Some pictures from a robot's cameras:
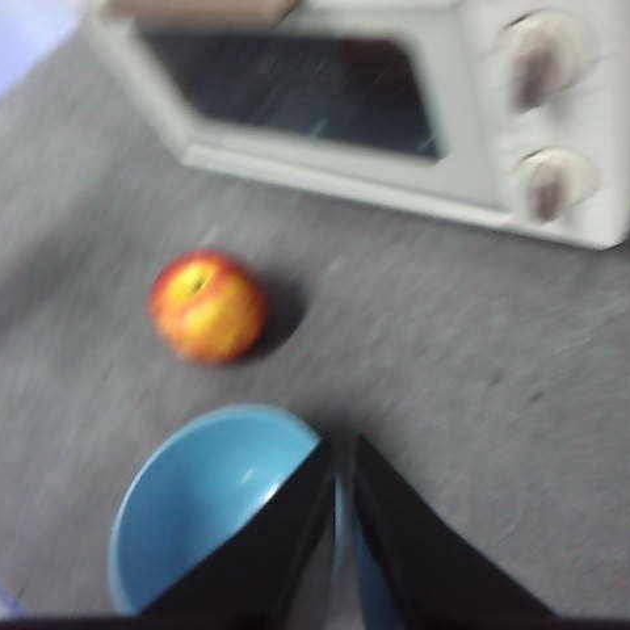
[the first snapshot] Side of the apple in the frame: left.
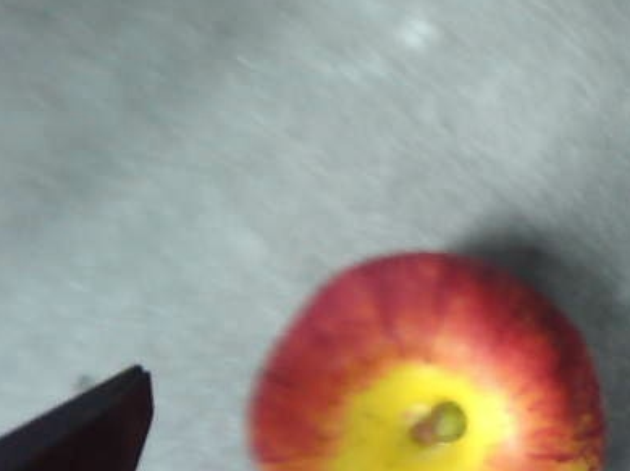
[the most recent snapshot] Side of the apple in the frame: right.
